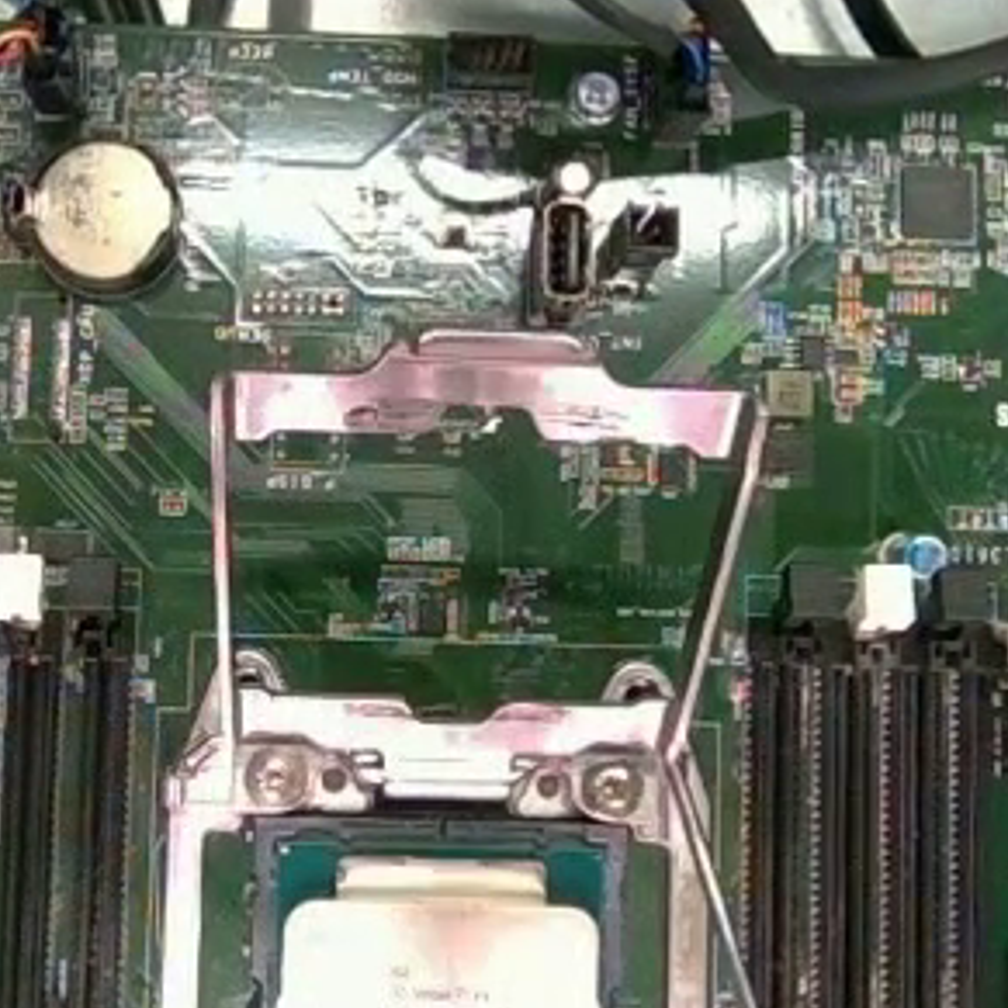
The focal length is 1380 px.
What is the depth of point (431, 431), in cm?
19.9
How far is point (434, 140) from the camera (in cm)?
20.3
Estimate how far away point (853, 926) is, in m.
0.19
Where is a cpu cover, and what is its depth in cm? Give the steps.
Pixel: (483, 393)
Edges: (234, 381), (739, 400)
Size in the image = sqrt((739 - 234)^2 + (400 - 381)^2) = 505 px
Real size: about 5.5 cm
Depth = focal length * real size / size in the image = 1380 * 5.5 / 505 = 15.0 cm
